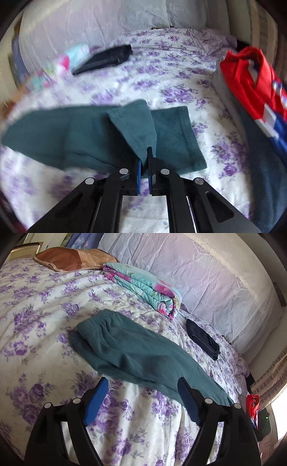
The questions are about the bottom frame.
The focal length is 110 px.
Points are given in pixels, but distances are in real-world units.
Input: What's the spatial distance between the spot at [152, 296] and the spot at [156, 404]?
Output: It's about 443 mm.
Input: Of the spot at [100, 337] and the spot at [75, 282], which is a longer way from the camera?
Output: The spot at [75, 282] is farther.
Input: Looking at this photo, is the spot at [152, 296] farther from the camera than the spot at [216, 347]?
Output: No.
Input: For this image, determine the depth of the spot at [156, 404].
Output: It's roughly 132 mm from the lens.
